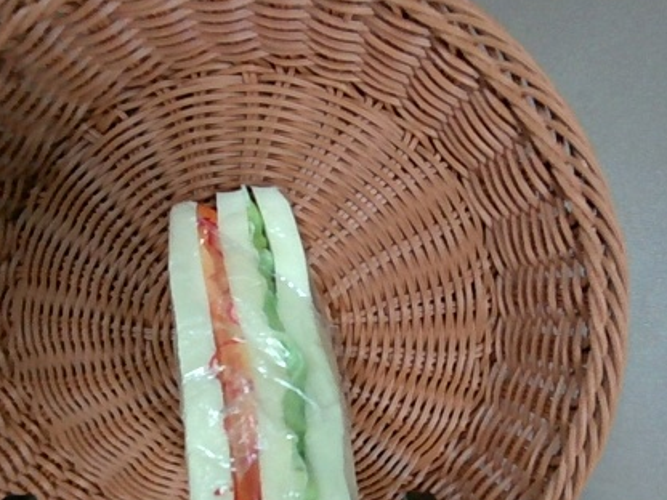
**Does the camera see the point at (252,447) from a shorter distance than the point at (364,204)?**
yes

**How far does the camera sit from the point at (236,92)? I need it in mm. No need to be exact.**
258

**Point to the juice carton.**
juice carton not found

